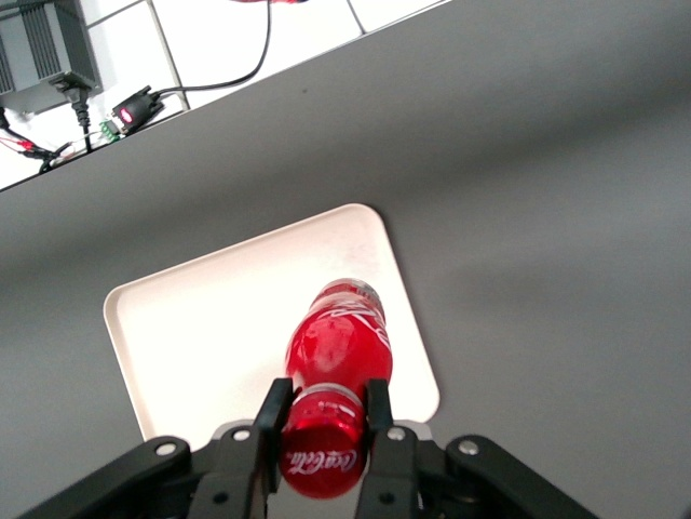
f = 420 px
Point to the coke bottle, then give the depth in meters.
[335, 347], 0.155 meters
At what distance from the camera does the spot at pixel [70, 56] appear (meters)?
0.487 meters
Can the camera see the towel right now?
No
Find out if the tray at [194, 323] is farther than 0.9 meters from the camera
No
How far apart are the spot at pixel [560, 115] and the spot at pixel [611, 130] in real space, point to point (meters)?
0.054 meters
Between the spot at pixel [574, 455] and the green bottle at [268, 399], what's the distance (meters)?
I don't see the green bottle anywhere in the frame.
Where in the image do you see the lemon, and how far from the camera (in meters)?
The camera can't see the lemon from here.
